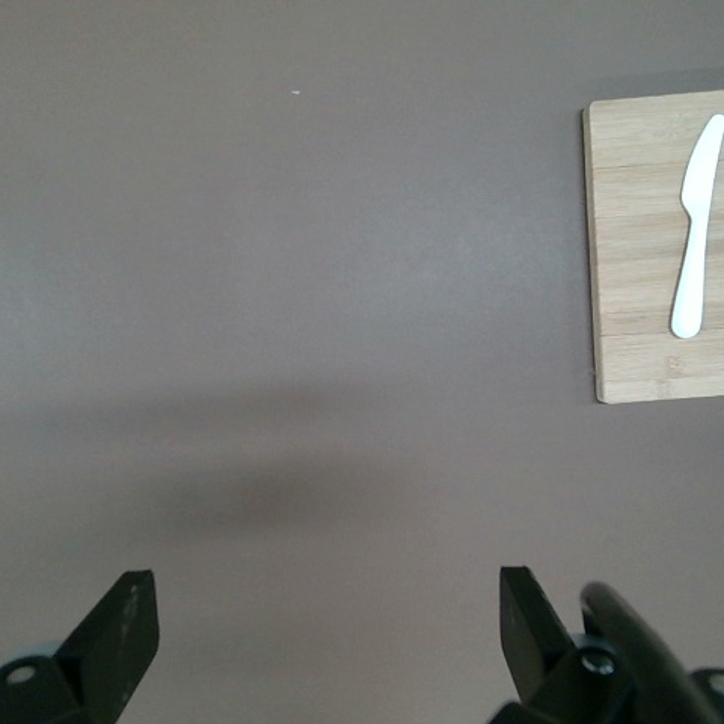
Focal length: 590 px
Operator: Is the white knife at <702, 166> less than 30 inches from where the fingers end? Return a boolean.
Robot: True
